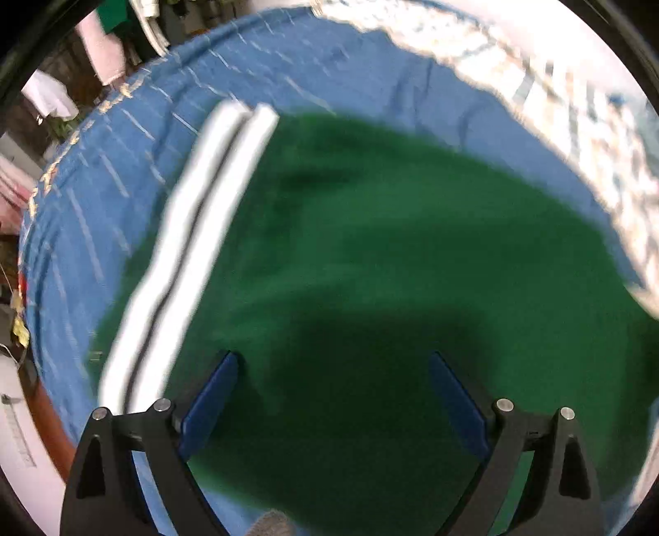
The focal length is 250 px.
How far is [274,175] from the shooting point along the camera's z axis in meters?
0.125

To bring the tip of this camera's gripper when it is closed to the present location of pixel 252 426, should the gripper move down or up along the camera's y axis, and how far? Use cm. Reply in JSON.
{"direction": "down", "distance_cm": 2.6}

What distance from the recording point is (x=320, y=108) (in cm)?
19.3

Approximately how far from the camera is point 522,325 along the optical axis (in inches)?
4.03

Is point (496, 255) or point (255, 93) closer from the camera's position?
point (496, 255)

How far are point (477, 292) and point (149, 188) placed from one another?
20.7 centimetres

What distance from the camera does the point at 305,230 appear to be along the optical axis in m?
0.118

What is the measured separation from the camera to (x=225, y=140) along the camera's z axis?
0.130m

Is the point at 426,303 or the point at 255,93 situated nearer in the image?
the point at 426,303

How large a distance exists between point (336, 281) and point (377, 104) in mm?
199

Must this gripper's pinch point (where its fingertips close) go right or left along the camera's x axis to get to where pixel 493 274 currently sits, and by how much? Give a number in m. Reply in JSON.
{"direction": "right", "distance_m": 0.084}

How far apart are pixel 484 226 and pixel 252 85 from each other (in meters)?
0.265

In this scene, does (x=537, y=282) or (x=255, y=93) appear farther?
(x=255, y=93)

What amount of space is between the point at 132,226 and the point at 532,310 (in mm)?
240

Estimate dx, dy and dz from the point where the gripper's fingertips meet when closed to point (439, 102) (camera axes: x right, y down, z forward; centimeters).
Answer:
(11.9, -23.3, 7.7)

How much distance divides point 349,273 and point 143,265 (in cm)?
11.3

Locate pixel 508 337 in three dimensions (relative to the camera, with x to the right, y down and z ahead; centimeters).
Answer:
(8.8, 2.8, 10.1)

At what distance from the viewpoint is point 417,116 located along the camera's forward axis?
0.646 feet

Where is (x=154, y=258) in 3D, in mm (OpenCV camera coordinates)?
(-97, -12, 111)

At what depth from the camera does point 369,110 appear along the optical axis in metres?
0.195

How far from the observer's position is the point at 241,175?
0.405 ft

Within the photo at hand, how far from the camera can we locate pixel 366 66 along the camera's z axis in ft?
0.720

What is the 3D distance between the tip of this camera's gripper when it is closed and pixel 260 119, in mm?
150

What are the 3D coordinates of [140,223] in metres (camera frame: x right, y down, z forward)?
(-0.118, -0.036, 0.118)

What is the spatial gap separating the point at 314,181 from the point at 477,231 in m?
0.093
